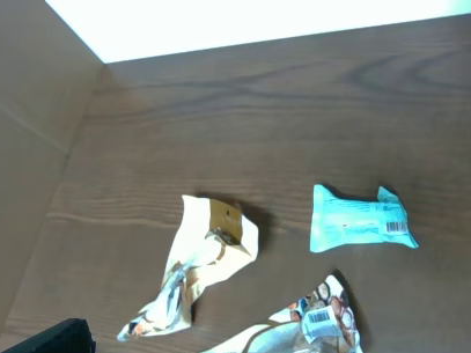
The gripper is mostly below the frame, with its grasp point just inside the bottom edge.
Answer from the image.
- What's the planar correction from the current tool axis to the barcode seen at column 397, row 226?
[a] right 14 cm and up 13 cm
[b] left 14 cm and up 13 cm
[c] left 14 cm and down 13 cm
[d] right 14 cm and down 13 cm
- [d] right 14 cm and down 13 cm
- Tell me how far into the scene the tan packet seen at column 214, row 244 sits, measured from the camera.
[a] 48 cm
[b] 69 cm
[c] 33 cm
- [a] 48 cm
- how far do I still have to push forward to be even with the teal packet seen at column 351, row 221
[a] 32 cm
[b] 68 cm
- [a] 32 cm
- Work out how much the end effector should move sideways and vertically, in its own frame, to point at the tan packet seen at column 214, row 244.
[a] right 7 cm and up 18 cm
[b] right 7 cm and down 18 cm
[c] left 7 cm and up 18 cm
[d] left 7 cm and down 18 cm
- [d] left 7 cm and down 18 cm
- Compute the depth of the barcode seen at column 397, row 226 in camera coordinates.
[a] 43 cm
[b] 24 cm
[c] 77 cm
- [a] 43 cm
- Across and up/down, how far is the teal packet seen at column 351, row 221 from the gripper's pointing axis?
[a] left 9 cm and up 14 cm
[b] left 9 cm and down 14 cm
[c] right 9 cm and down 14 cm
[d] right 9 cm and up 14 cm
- [c] right 9 cm and down 14 cm
